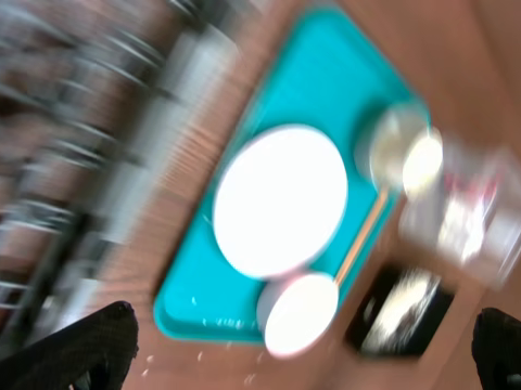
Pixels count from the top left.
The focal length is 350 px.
Give the vertical distance between the gripper's pointing direction and the teal tray at (332, 82) in the hand-mounted camera view.
0.7 centimeters up.
Left or right: which way must the jaws travel to line up with the teal tray at (332, 82)?
Right.
How far does the hand need to go straight ahead to be even with the teal tray at (332, 82)?
Approx. 37.3 centimeters.
